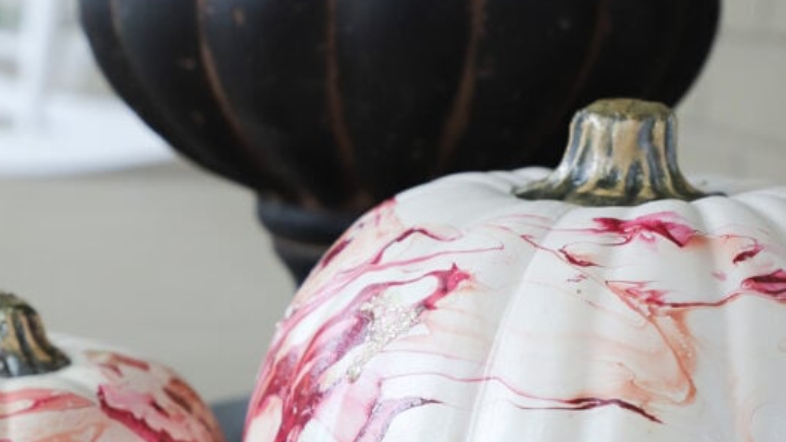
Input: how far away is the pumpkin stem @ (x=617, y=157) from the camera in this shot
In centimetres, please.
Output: The depth is 76.4 cm.
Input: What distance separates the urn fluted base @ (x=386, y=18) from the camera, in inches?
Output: The depth is 36.4 in.
